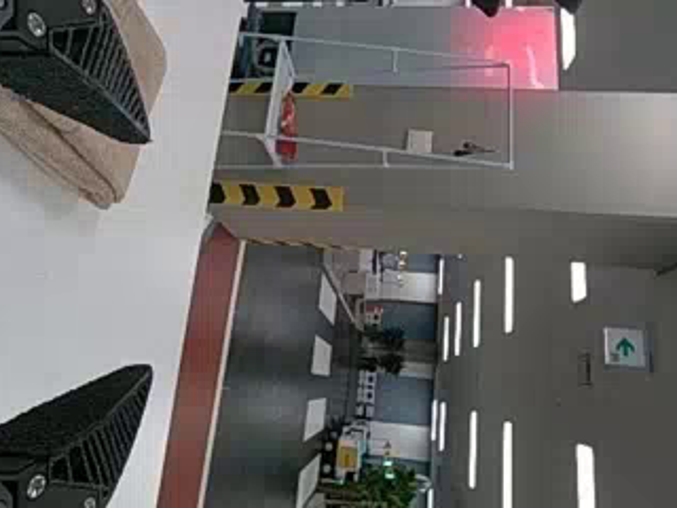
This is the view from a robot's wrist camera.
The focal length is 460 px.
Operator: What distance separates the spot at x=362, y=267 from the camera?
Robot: That's 798.1 centimeters.
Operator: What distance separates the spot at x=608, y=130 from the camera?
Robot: That's 229.6 centimeters.
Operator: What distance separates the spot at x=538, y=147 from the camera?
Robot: That's 230.4 centimeters.
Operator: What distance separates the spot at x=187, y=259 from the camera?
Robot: That's 61.1 centimeters.
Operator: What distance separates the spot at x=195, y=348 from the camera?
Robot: That's 260.3 centimeters.
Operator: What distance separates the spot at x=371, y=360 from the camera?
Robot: That's 1346.3 centimeters.
